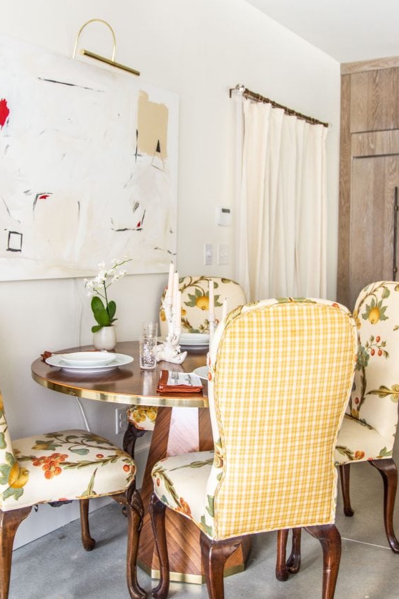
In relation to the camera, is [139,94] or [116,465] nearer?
[116,465]

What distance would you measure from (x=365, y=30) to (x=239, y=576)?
3.67 m

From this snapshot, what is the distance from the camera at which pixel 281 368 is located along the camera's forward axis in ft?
5.45

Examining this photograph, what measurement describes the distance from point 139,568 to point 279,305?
1.31m

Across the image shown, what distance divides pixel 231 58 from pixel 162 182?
3.55 ft

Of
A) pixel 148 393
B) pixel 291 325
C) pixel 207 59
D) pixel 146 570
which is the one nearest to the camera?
pixel 291 325

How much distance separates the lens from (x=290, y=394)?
1693mm

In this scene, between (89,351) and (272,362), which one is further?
(89,351)

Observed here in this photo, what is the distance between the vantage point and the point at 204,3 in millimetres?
3590

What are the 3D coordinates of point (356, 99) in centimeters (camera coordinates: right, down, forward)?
(125, -159, 517)

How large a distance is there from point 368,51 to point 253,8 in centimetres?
128

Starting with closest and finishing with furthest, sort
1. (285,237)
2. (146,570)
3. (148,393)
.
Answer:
(148,393), (146,570), (285,237)

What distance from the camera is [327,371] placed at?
5.63ft

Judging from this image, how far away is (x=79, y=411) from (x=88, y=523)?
0.49m

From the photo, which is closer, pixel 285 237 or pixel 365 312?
pixel 365 312

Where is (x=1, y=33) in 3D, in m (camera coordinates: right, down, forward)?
(-0.73, -0.98, 2.39)

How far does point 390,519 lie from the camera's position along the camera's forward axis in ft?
8.45

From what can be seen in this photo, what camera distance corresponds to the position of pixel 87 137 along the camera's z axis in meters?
2.80

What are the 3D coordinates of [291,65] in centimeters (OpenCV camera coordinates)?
(64, -163, 452)

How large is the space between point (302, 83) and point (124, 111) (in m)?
2.13

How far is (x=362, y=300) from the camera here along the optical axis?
2774mm

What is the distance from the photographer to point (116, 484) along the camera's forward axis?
6.88ft

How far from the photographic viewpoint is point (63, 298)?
2.75 meters
